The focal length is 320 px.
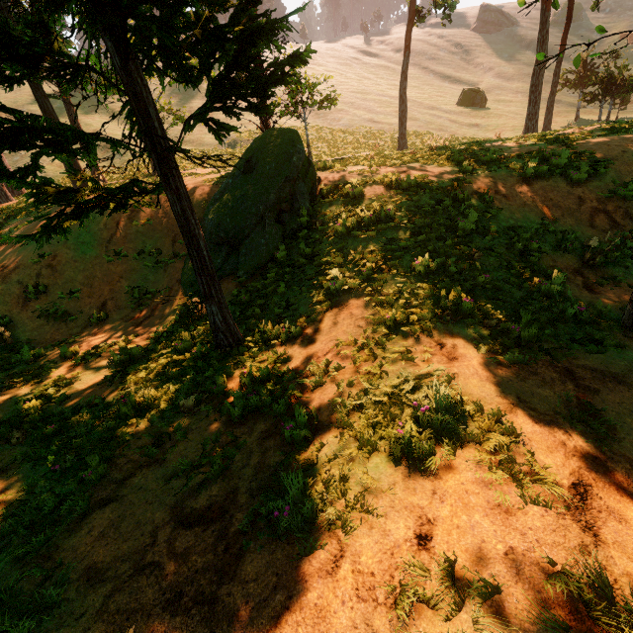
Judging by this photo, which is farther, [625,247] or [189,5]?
[625,247]

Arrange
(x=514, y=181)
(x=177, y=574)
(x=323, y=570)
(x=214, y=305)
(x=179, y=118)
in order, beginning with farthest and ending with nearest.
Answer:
(x=179, y=118), (x=514, y=181), (x=214, y=305), (x=177, y=574), (x=323, y=570)

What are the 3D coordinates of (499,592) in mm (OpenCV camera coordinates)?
(1310, 1974, 2260)

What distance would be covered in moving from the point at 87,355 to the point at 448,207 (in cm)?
1117

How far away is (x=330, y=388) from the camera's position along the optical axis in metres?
5.39

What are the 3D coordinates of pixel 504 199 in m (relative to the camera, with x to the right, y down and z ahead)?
(5.93, -3.69, 9.96)

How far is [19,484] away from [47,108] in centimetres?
2333

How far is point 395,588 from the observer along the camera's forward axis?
2.45 meters

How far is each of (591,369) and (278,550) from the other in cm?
529

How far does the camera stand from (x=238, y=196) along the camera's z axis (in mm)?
10727

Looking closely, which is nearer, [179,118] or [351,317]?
[351,317]

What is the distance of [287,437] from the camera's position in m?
4.43

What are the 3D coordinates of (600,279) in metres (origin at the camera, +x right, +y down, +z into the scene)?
(6.93, -0.90, 7.71)

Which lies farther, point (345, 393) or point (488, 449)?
point (345, 393)

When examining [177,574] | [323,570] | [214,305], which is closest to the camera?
[323,570]

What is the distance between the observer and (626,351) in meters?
5.37

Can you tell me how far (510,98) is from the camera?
57.3 m

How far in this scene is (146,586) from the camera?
10.2 ft

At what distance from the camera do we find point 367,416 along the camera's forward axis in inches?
177

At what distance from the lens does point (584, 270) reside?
820cm

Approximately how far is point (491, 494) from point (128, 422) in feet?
18.6

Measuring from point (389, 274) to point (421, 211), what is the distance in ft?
10.3

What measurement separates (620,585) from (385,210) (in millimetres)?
8756
